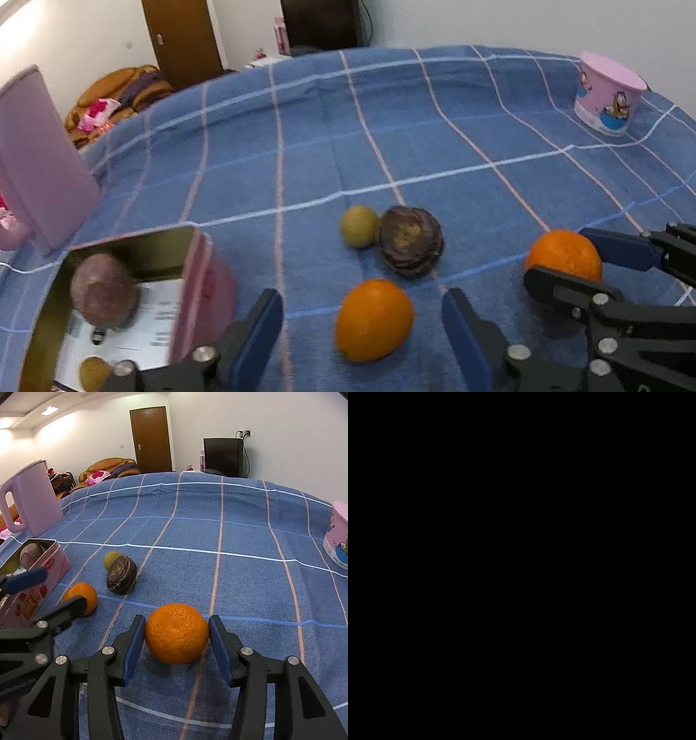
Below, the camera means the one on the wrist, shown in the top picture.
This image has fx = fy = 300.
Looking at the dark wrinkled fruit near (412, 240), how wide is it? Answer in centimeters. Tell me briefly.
The span of the dark wrinkled fruit near (412, 240) from edge to edge is 3.7cm.
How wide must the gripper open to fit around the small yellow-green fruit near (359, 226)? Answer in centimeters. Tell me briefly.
The true width of the small yellow-green fruit near (359, 226) is 2.2cm.
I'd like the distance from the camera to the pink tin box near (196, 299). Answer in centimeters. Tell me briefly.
The z-distance from the camera to the pink tin box near (196, 299) is 12.0cm.
